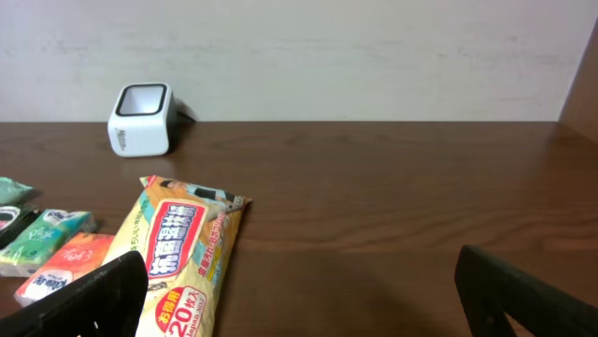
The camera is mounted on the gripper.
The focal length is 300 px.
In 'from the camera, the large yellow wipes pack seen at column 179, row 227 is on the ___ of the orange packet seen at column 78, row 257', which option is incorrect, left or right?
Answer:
left
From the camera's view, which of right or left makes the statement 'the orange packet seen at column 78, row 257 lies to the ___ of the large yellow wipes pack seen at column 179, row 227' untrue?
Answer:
right
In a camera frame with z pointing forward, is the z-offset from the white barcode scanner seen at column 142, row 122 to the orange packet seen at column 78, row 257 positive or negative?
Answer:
negative
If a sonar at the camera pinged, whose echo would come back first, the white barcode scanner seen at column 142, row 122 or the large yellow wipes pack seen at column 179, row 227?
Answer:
the large yellow wipes pack
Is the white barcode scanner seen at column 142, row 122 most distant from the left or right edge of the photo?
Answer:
right
